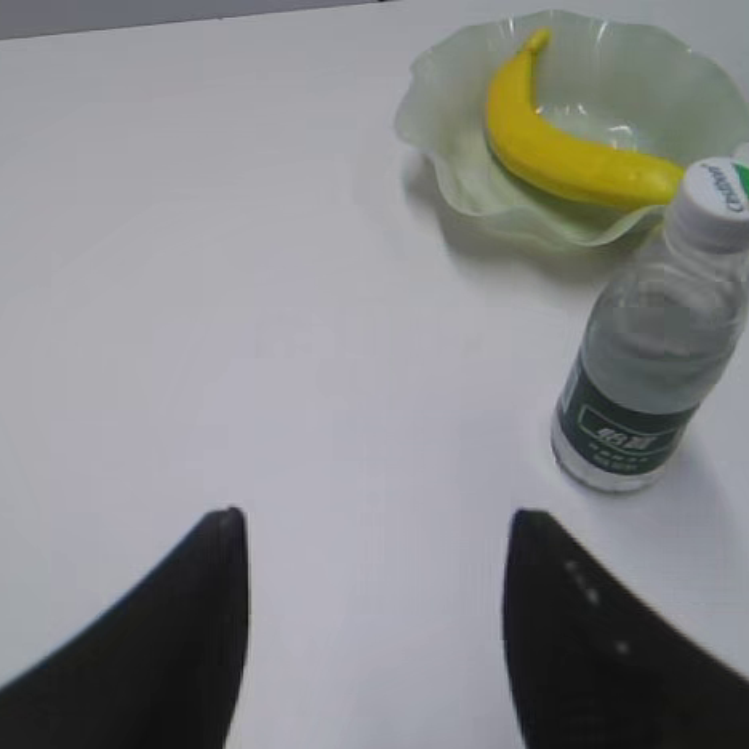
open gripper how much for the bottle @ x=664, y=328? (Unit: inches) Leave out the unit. 2.0
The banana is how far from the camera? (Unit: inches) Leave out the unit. 18.3
